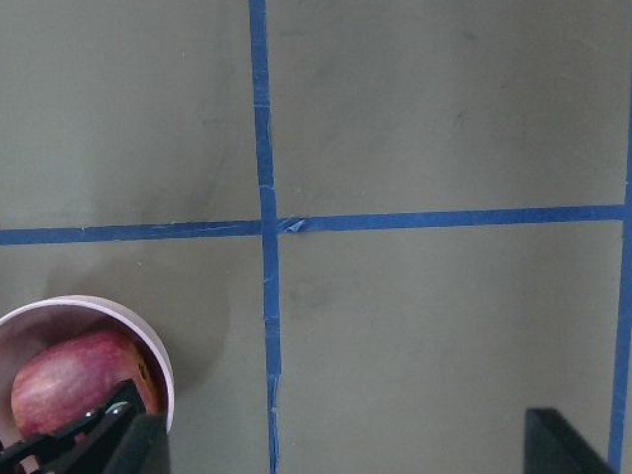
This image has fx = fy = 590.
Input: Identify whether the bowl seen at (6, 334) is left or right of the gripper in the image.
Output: left
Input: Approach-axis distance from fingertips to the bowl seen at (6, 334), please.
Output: about 17.4 centimeters
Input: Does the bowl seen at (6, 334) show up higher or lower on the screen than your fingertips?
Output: higher
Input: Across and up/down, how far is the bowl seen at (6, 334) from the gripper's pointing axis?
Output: left 18.3 centimeters and down 3.0 centimeters
